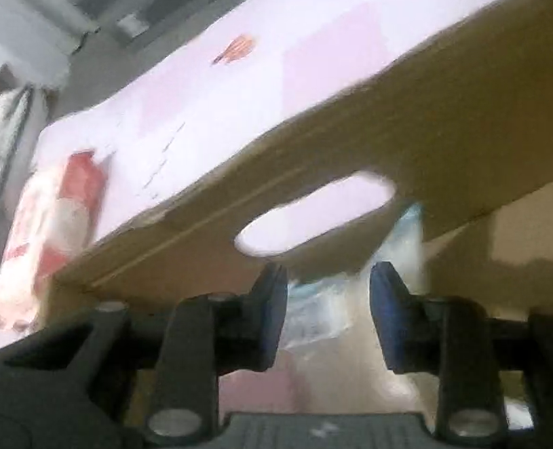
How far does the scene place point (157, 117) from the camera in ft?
1.535

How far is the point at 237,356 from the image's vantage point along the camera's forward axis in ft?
0.308

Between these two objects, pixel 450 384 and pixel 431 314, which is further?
pixel 431 314

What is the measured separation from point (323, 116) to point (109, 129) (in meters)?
0.447

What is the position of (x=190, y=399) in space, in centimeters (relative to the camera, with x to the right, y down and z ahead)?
(-1.2, 2.5, 6.8)

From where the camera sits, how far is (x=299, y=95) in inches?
13.46

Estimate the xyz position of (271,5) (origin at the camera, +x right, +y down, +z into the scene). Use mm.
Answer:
(-7, -193, 421)

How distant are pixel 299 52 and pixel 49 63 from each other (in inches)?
106.63

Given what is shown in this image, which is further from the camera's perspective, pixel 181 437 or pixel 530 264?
pixel 530 264

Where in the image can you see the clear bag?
(338, 319)

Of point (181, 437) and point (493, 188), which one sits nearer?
point (181, 437)

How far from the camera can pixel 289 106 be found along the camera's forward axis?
34.4cm

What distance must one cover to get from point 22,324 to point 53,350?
16.37 inches

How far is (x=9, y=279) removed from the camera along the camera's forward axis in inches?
17.19

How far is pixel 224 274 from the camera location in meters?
0.233

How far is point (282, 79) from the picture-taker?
0.361 metres

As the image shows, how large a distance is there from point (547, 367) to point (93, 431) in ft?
0.220

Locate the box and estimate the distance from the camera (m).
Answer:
(453, 122), 0.155 m

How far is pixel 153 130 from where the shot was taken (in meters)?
0.462
